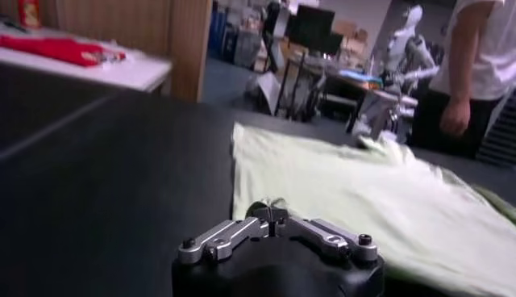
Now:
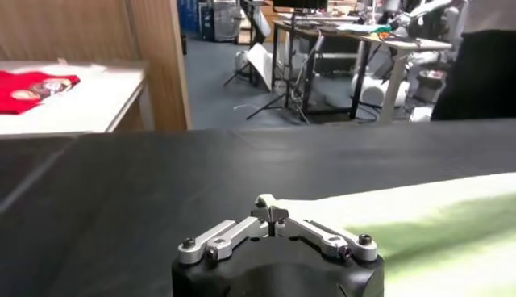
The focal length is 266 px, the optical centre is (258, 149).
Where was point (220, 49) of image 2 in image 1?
[236, 71]
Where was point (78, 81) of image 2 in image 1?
[124, 57]
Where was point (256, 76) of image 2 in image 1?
[263, 100]
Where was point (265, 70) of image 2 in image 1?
[271, 97]
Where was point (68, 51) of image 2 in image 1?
[114, 38]
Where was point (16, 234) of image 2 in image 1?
[94, 121]
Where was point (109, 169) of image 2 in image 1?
[146, 108]
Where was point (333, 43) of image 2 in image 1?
[338, 88]
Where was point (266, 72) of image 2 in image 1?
[272, 98]
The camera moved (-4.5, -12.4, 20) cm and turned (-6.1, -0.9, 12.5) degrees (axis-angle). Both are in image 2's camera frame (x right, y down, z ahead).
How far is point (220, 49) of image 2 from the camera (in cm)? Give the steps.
In image 1: (236, 71)
Lens distortion: small
With the camera's turn undone = (236, 71) rotated by (6.1, 0.9, -12.5) degrees = (219, 46)
Shift in y = 46 - 49 = -3 px, too small to triangulate
Estimated depth ≈ 523.5 cm
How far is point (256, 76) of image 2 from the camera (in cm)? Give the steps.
In image 1: (263, 100)
Lens distortion: small
With the camera's turn undone = (263, 100) rotated by (6.1, 0.9, -12.5) degrees = (253, 70)
Shift in y = 70 - 76 = -6 px, too small to triangulate
Estimated depth ≈ 335.9 cm
